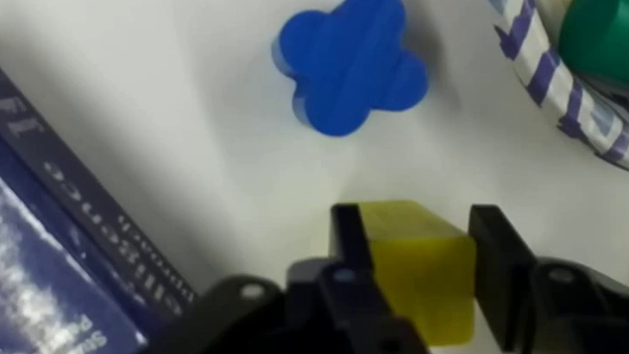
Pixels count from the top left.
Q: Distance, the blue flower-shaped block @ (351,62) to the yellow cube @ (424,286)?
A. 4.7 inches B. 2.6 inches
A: B
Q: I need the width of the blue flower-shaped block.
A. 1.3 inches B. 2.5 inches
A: A
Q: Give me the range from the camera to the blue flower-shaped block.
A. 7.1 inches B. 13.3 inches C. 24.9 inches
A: A
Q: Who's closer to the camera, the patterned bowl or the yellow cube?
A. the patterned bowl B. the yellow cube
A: B
